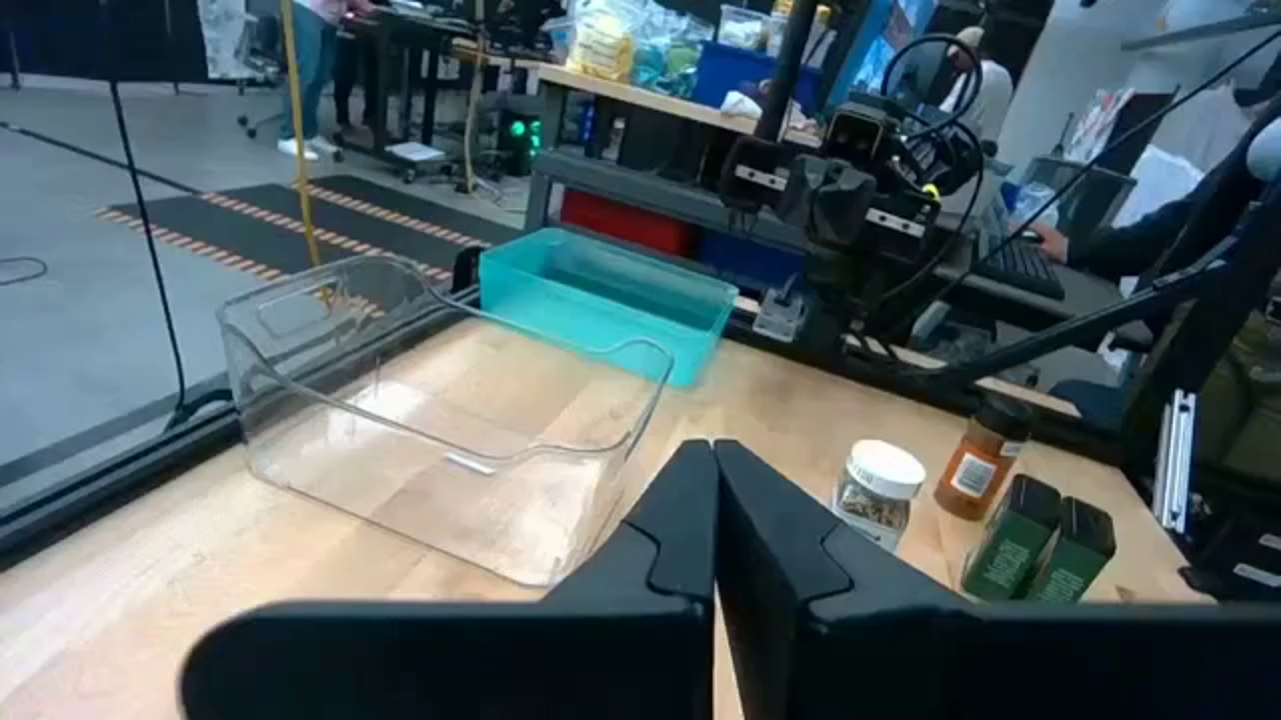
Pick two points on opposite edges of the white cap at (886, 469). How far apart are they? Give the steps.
True size ≈ 4.4 cm
Edge pixels: (852, 452), (920, 486)
Apparent size = √((920 − 852)² + (486 − 452)²) = 76 px
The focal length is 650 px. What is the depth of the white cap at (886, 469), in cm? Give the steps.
Distance = focal length × true size ÷ apparent size = 650 × 4.4 ÷ 76 = 37.6 cm
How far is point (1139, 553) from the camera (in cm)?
57.5
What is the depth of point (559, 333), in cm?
67.3
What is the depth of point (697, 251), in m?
2.563
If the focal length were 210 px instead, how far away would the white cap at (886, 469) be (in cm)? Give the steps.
Distance = focal length × true size ÷ apparent size = 210 × 4.4 ÷ 76 = 12.2 cm
